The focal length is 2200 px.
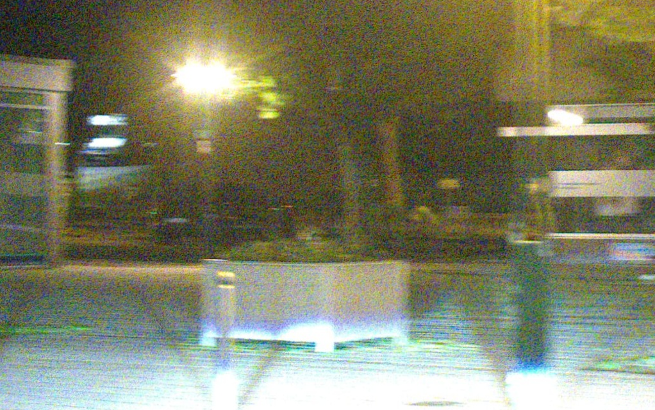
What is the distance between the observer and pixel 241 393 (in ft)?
47.3

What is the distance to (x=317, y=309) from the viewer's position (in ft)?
58.1

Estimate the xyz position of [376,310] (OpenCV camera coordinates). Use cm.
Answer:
(40, 86, 1812)

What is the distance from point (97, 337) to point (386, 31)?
18.5 m

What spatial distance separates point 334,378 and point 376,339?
267 centimetres

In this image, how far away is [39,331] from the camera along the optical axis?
66.1 ft

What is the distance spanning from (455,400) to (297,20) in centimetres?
1928

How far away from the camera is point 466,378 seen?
15.5 metres

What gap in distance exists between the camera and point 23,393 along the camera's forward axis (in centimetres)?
1425

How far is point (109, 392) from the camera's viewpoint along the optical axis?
14410mm

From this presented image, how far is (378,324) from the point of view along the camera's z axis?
59.3 ft

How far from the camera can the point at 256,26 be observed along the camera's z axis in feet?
106

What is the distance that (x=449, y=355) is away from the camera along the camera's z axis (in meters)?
17.8

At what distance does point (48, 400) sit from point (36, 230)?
74.8 ft

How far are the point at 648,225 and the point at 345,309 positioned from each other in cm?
2504

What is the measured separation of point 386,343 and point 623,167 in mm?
24177

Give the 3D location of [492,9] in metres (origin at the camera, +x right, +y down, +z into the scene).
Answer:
(2.54, -2.98, 33.85)

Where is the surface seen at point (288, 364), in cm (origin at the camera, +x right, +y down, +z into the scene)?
(-29, 119, 1647)
